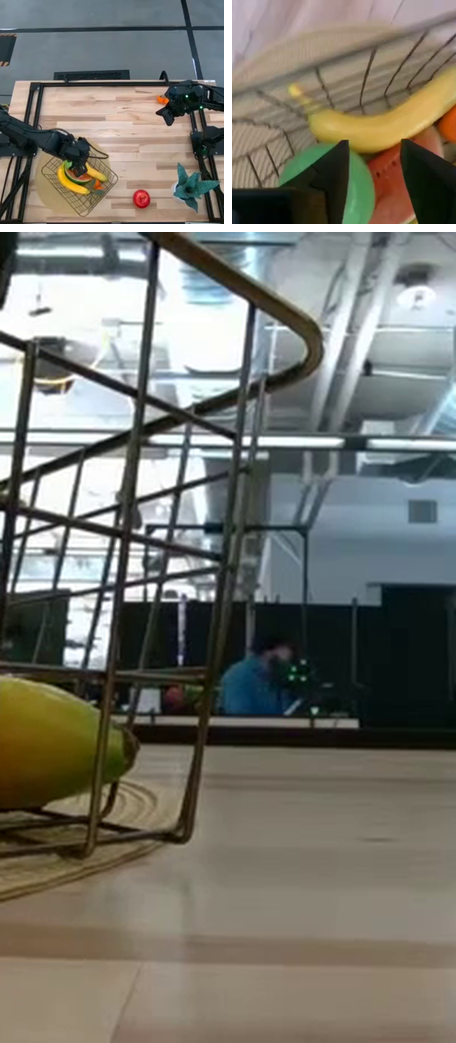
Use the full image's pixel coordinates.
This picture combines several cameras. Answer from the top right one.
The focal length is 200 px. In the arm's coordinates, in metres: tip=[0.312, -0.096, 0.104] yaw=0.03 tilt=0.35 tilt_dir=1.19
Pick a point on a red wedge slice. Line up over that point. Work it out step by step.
Red wedge slice: pixel (388, 180)
Going straight down, the gripper lands at: (355, 132)
Offset right in the picture: about 0.030 m
Offset up in the picture: about -0.045 m
Picture right, in the arm's axes = (cos(yaw), sin(yaw)) = (cos(0.03), sin(0.03)) = (1.000, 0.030)
Picture up, in the arm's axes = (-sin(yaw), cos(yaw)) = (-0.030, 1.000)
Move = offset right * picture right + offset up * picture up = 0.030 * (1.000, 0.030) + (-0.045) * (-0.030, 1.000) = (0.031, -0.044) m
Goal = tip + move = (0.312, -0.096) + (0.031, -0.044) = (0.343, -0.140) m
Length of the move = sqrt(0.031^2 + (-0.044)^2) = 0.054 m
Lined up before the move (within 0.02 m)? 0.054 >= 0.02, so no
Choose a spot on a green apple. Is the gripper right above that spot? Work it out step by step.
Green apple: pixel (357, 186)
Going straight down, the gripper lands at: (355, 132)
Offset right in the picture: about -0.003 m
Offset up in the picture: about -0.038 m
Picture right, in the arm's axes = (cos(yaw), sin(yaw)) = (cos(0.03), sin(0.03)) = (1.000, 0.030)
Picture up, in the arm's axes = (-sin(yaw), cos(yaw)) = (-0.030, 1.000)
Move = offset right * picture right + offset up * picture up = -0.003 * (1.000, 0.030) + (-0.038) * (-0.030, 1.000) = (-0.002, -0.038) m
Goal = tip + move = (0.312, -0.096) + (-0.002, -0.038) = (0.310, -0.134) m
Length of the move = sqrt((-0.002)^2 + (-0.038)^2) = 0.038 m
Lined up (within 0.02 m)? 0.038 >= 0.02, so no
